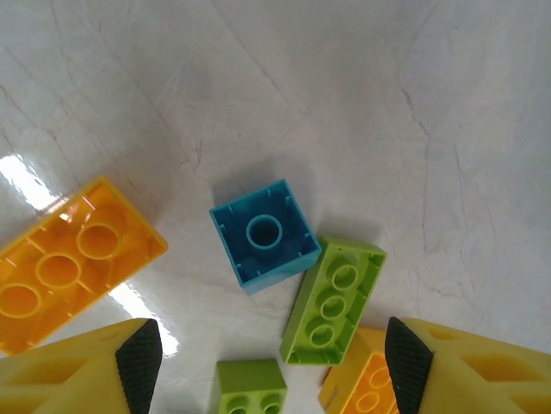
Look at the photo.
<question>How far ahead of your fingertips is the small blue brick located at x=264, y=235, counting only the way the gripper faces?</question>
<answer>About 45 mm</answer>
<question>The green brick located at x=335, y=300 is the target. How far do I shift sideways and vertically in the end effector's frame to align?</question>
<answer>Right: 30 mm, down: 38 mm</answer>
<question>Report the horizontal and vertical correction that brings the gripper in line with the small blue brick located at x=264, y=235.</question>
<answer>Left: 3 mm, up: 5 mm</answer>
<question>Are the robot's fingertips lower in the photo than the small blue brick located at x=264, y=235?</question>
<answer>Yes</answer>
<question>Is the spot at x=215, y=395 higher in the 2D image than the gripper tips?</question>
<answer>No</answer>
